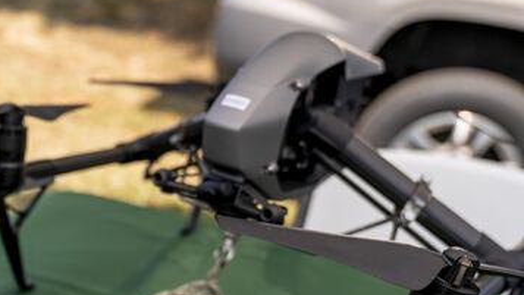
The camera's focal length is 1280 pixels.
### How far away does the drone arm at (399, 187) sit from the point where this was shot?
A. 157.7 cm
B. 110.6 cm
B. 110.6 cm

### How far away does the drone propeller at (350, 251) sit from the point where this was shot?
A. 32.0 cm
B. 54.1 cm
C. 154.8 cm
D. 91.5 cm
D. 91.5 cm

